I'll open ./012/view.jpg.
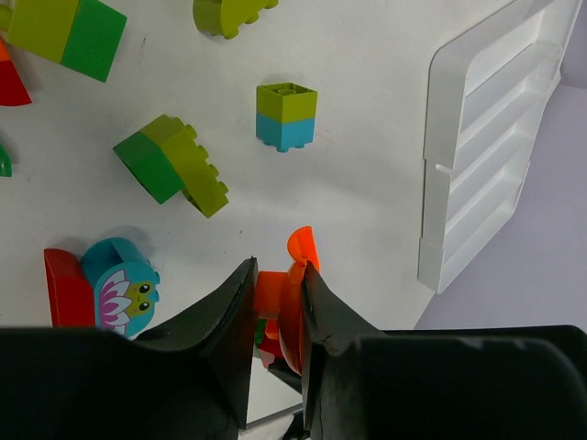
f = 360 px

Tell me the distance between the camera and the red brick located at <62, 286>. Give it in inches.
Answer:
About 7.9 inches.
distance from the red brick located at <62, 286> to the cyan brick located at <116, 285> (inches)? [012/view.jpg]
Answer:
About 1.2 inches.
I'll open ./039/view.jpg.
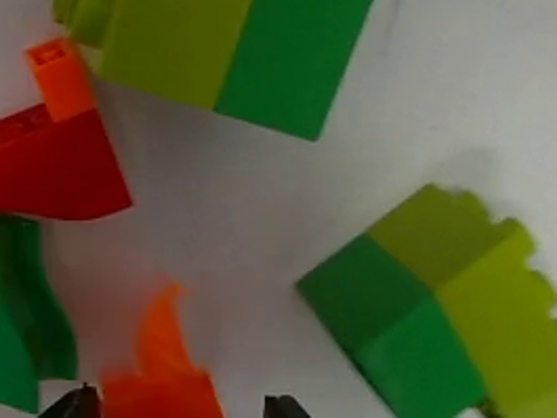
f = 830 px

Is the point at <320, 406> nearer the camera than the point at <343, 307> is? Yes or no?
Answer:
No.
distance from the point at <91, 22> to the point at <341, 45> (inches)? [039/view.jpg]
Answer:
About 1.5 inches.
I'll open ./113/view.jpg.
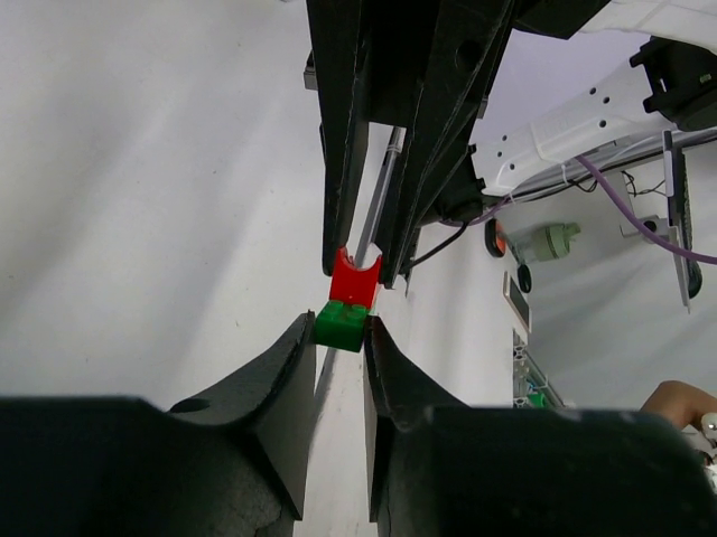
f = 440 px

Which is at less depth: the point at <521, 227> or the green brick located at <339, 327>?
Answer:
The green brick located at <339, 327>.
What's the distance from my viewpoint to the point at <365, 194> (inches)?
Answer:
About 23.4 inches.
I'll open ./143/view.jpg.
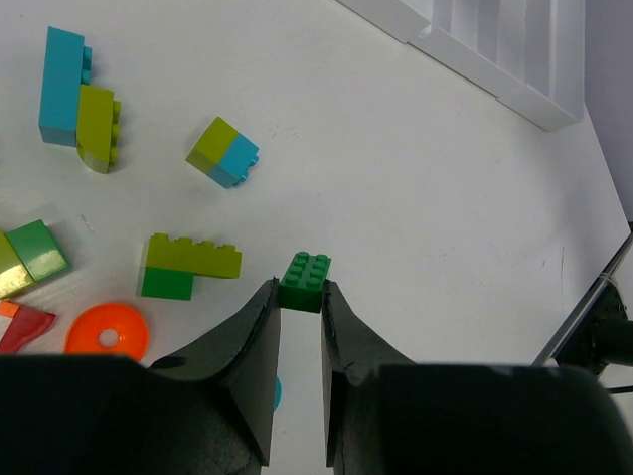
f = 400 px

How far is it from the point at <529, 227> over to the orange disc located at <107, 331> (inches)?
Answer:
About 20.0 inches.
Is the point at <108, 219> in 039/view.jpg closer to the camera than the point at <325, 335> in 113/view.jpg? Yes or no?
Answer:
No.
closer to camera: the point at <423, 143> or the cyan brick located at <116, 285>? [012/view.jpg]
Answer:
The cyan brick located at <116, 285>.
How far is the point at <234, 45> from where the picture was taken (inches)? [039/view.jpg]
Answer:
About 5.0 inches.
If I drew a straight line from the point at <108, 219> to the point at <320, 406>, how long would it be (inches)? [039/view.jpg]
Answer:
About 2.9 inches.
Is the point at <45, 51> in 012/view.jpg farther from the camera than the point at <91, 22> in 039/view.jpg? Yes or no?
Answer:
Yes.
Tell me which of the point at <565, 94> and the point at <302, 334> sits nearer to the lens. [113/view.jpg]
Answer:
The point at <302, 334>.
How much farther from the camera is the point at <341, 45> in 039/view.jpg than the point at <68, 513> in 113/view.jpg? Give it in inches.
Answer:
4.1 inches.
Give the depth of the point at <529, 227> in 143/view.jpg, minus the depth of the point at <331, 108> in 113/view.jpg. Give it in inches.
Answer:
15.2 inches.
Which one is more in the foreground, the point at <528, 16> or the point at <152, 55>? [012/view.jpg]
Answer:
The point at <152, 55>.
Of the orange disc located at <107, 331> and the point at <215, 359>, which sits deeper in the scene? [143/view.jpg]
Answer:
The orange disc located at <107, 331>.
